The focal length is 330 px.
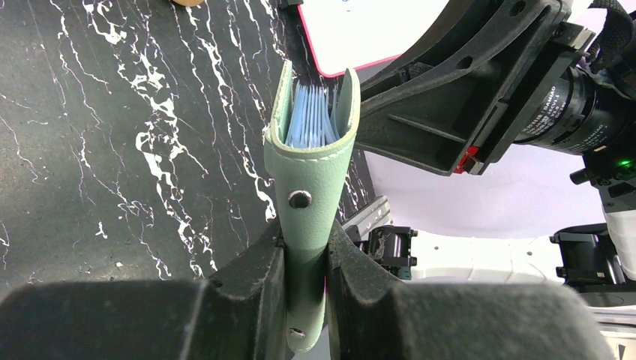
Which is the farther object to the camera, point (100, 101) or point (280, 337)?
point (100, 101)

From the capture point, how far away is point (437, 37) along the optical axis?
0.190 m

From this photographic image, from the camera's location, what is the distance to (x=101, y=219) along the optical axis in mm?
289

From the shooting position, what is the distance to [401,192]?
79.9cm

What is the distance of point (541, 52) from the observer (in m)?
0.165

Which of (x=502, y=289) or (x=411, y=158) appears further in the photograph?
(x=411, y=158)

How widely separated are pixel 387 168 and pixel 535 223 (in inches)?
13.02

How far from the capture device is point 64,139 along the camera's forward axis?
0.906ft

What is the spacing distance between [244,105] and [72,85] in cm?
21.7

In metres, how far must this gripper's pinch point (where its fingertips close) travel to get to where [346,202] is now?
0.526

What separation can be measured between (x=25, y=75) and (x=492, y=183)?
2.484ft

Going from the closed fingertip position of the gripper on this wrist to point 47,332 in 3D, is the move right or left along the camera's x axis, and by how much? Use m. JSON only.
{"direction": "left", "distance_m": 0.023}

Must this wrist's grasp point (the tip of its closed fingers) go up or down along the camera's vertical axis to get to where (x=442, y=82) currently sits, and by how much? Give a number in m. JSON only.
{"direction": "up", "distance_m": 0.071}

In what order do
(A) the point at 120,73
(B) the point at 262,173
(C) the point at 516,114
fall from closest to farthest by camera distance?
1. (C) the point at 516,114
2. (A) the point at 120,73
3. (B) the point at 262,173

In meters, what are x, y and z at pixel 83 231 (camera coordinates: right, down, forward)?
(-0.196, 0.041, 0.276)

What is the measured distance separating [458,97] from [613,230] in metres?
0.284

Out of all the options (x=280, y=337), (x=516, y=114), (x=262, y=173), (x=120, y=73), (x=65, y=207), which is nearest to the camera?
(x=280, y=337)

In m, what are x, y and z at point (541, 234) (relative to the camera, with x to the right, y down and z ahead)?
(0.479, 0.107, 0.671)

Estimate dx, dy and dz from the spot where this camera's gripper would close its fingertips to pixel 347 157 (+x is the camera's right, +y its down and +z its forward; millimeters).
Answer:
(12, -25, -58)

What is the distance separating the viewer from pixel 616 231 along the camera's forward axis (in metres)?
0.321

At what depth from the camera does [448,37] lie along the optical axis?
0.616 feet

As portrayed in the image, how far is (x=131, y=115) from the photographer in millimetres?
327

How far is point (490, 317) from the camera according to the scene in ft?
0.102

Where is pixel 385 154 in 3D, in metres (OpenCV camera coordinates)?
(0.044, -0.017, 0.195)

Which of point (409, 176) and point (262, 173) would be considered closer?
point (262, 173)

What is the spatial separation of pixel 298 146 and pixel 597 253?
49.2 cm

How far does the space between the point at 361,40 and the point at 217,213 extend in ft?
1.401
